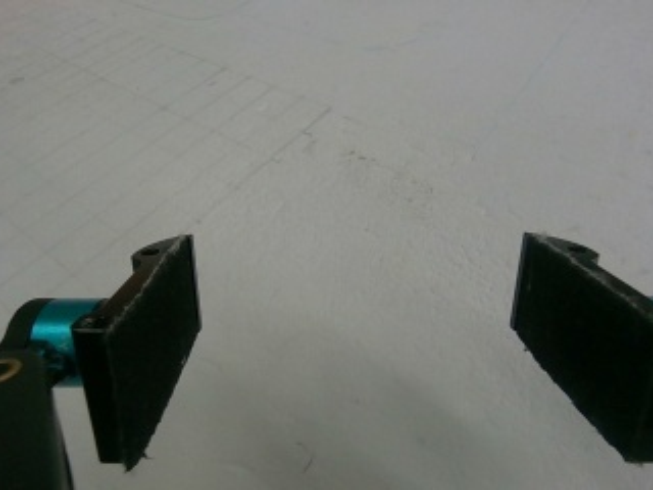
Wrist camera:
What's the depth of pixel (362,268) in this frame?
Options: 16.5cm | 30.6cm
16.5cm
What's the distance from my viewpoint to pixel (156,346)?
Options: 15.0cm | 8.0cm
8.0cm
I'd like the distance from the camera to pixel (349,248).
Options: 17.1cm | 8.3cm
17.1cm
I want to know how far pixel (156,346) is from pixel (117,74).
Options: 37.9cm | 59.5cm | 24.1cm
24.1cm
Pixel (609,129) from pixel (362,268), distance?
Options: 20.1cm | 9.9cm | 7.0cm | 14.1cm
14.1cm
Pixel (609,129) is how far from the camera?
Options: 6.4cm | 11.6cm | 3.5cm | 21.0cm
21.0cm
